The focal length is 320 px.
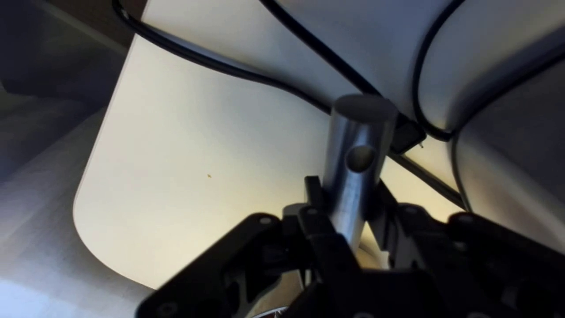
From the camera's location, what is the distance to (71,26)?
0.928m

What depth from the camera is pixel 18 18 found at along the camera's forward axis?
2.727ft

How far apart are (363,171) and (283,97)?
0.366 feet

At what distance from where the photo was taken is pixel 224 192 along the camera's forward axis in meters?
0.278

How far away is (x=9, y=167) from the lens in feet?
1.068

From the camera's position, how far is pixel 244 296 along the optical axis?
0.342ft

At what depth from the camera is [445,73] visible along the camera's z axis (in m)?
0.213

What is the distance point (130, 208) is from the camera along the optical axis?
296 millimetres

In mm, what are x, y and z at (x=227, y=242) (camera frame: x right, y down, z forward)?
(-19, 27, 107)

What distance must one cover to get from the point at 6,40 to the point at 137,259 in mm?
749

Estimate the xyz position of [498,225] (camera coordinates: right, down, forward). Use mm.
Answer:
(77, 23, 117)

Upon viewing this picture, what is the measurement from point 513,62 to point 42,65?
908 mm

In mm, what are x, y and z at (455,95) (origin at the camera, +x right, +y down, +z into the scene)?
(116, -45, 220)

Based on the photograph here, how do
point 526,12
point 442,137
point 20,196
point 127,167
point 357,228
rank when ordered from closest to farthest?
point 357,228
point 526,12
point 442,137
point 127,167
point 20,196

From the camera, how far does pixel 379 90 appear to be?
8.72 inches

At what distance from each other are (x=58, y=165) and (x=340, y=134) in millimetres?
328

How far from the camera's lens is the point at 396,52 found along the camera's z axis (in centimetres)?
20.8

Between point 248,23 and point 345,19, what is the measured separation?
0.060 m

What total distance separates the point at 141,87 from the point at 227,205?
4.68 inches

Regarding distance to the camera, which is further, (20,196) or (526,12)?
(20,196)

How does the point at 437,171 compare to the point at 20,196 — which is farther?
the point at 20,196

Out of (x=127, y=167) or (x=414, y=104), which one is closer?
(x=414, y=104)

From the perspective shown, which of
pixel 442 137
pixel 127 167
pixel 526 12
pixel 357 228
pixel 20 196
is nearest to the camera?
pixel 357 228
